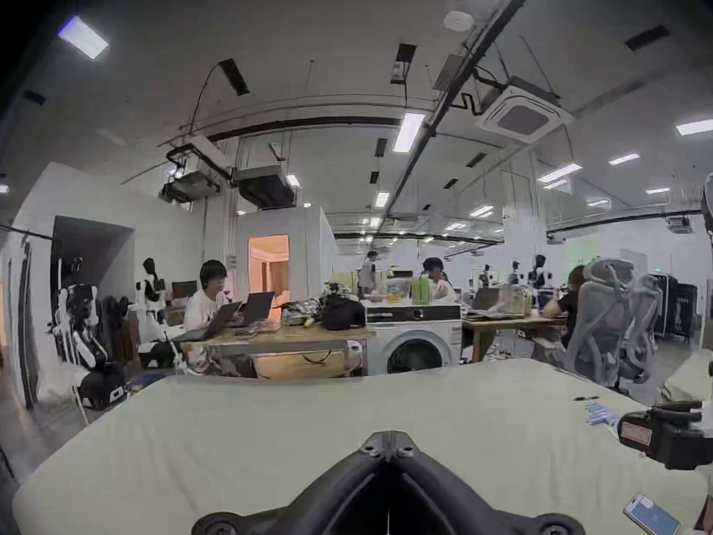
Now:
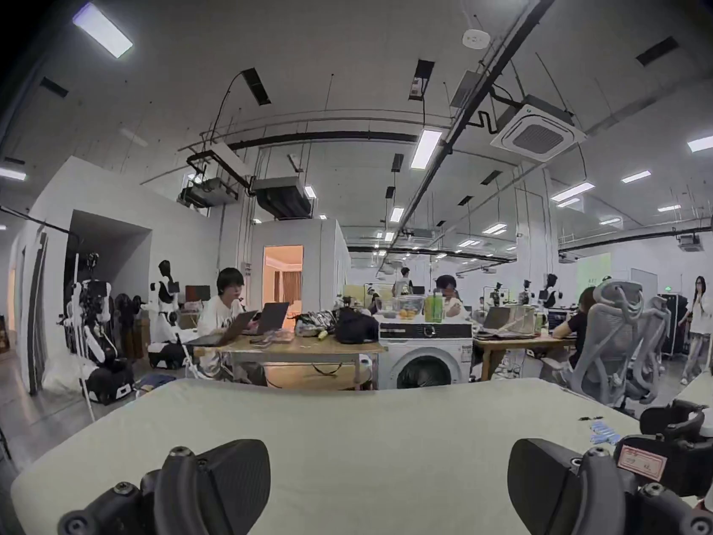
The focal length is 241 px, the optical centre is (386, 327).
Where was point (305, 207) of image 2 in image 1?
[289, 196]
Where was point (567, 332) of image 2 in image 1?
[558, 311]
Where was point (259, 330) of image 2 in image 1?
[245, 321]
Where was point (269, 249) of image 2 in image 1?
[254, 240]
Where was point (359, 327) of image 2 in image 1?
[345, 313]
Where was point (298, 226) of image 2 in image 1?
[283, 216]
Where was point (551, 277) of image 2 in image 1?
[540, 257]
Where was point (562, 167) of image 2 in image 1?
[549, 148]
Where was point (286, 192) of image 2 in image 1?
[269, 182]
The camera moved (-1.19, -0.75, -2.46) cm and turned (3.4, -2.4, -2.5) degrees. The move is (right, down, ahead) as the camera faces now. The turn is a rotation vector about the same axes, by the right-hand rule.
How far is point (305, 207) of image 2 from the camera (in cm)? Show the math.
In image 1: (289, 196)
Lens distortion: too large to triangulate
Depth ≈ 540.9 cm
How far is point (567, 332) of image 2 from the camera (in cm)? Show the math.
In image 1: (558, 311)
Lens distortion: too large to triangulate
Depth ≈ 139.1 cm
